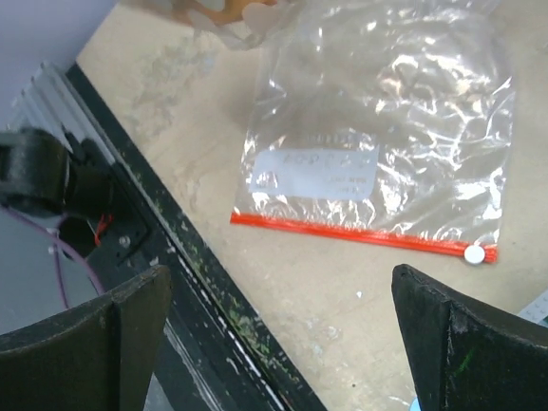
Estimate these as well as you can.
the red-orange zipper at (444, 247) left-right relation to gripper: Right
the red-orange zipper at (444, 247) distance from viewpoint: 33.1 cm
